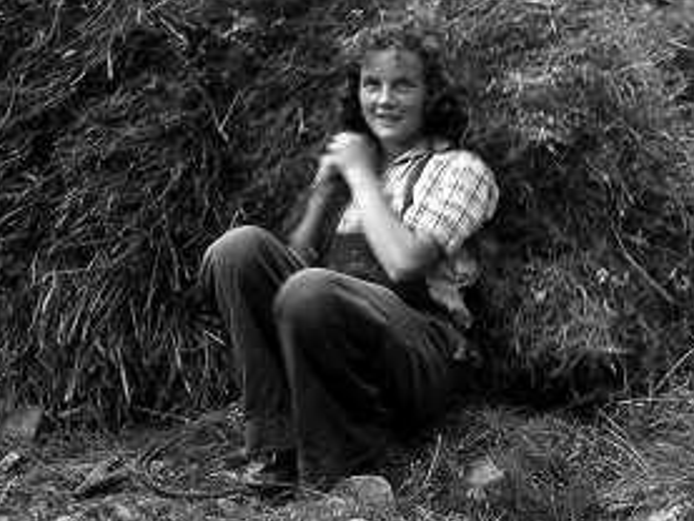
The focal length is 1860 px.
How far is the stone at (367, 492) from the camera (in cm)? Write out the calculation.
Opposite edges: (332, 494), (394, 494)
Actual size: about 15.1 cm
Size in the image = 394 - 332 = 62 px
Depth = focal length * actual size / size in the image = 1860 * 15.1 / 62 = 453.0 cm
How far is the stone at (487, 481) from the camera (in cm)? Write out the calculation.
Opposite edges: (484, 456), (484, 501)
Actual size: about 11.2 cm
Size in the image = 501 - 456 = 45 px
Depth = focal length * actual size / size in the image = 1860 * 11.2 / 45 = 462.9 cm
